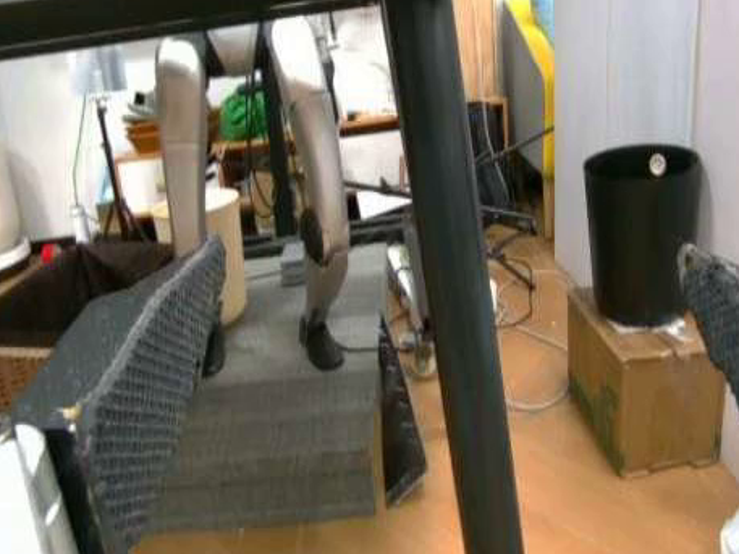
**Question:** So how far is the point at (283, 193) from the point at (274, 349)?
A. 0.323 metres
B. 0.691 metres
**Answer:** B

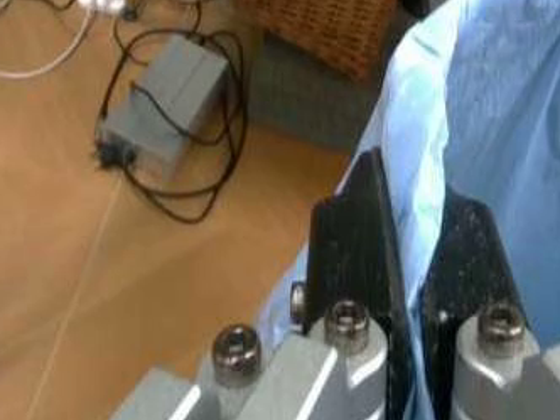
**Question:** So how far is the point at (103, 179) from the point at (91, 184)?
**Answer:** 0.020 metres

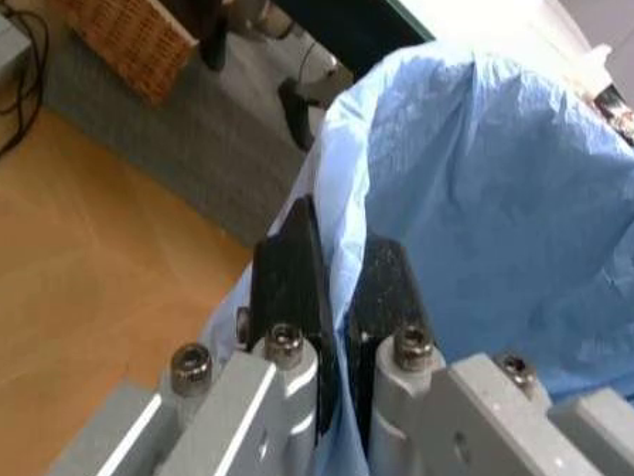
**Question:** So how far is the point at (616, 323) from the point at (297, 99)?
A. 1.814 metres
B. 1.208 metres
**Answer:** B

